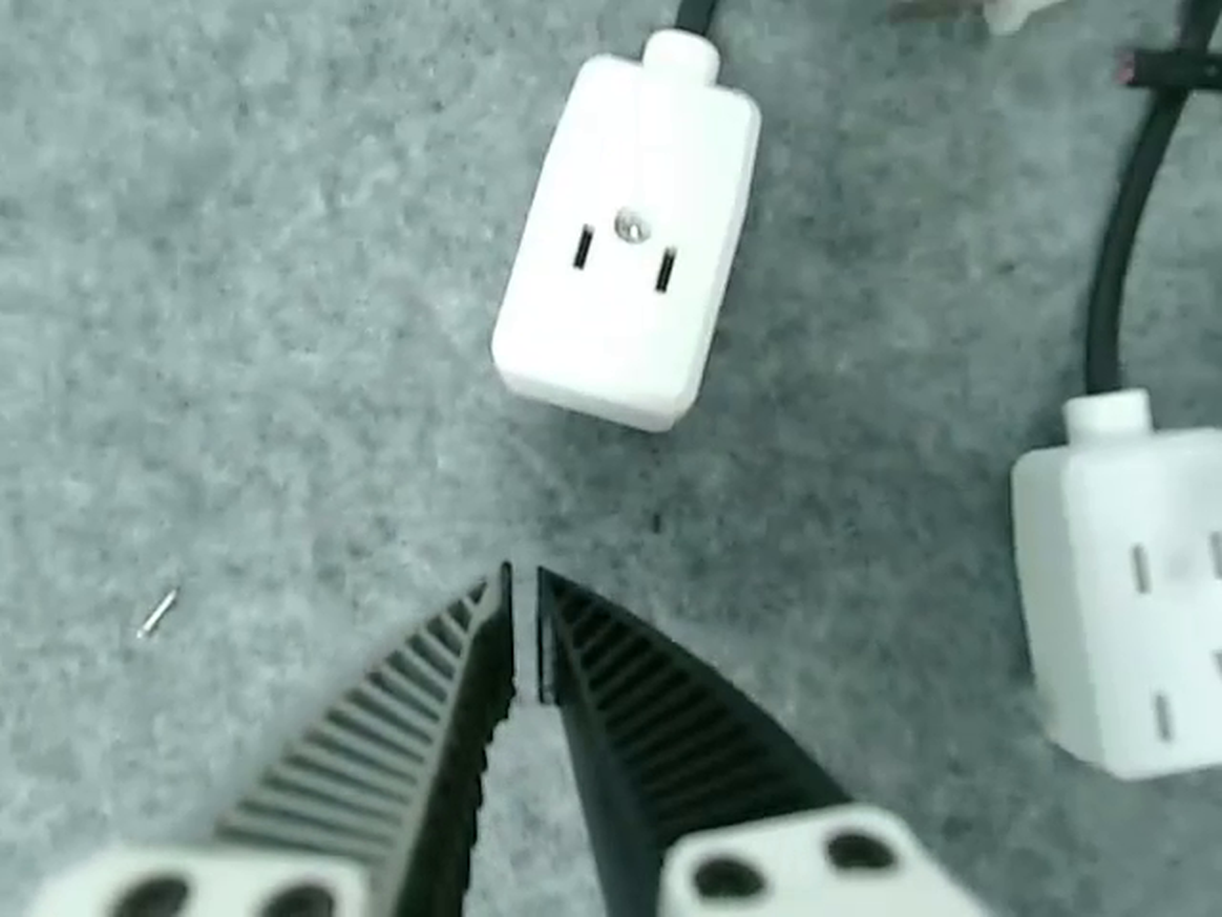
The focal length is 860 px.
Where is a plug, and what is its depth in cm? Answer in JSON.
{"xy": [634, 224], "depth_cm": 12.3}
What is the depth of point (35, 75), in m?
0.142
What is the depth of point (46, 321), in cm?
14.3
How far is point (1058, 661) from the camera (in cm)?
13.3
